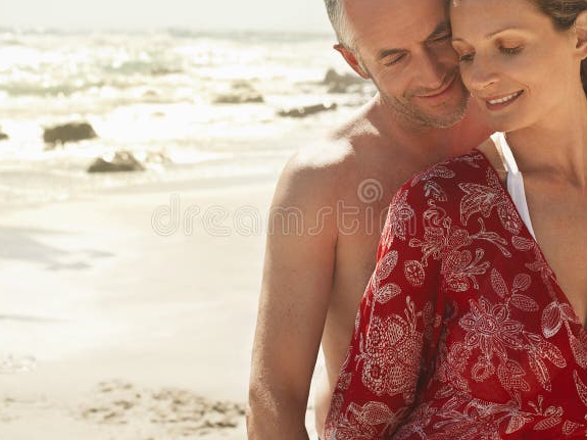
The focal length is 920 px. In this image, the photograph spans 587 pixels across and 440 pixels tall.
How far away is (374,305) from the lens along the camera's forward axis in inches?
74.0

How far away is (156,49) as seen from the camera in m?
42.2

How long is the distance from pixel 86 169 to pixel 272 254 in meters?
8.45

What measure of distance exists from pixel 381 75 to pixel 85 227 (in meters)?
5.75

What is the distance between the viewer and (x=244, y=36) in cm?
6586

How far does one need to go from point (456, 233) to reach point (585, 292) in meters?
0.30

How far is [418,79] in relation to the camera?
7.30 ft

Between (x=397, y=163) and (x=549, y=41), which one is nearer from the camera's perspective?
(x=549, y=41)

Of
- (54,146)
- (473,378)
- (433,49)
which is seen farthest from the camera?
(54,146)

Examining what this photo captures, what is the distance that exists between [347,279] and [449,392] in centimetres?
46

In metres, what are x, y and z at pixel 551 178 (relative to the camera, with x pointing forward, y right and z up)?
(2.03, 0.57, 0.09)

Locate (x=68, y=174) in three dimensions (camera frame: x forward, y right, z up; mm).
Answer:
(10240, -2498, 511)

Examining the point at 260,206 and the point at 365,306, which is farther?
the point at 260,206

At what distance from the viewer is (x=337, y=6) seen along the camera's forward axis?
7.71ft

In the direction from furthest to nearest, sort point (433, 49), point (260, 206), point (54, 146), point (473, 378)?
point (54, 146) → point (260, 206) → point (433, 49) → point (473, 378)

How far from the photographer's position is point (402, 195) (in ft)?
6.16

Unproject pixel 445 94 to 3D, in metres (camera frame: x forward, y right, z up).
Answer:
(2.26, 0.38, 0.31)

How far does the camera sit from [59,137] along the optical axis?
42.2 ft

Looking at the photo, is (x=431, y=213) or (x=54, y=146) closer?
(x=431, y=213)

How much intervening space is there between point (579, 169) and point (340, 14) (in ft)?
2.38

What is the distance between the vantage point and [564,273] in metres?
1.87

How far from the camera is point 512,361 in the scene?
1.78m

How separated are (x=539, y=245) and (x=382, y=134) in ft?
2.10
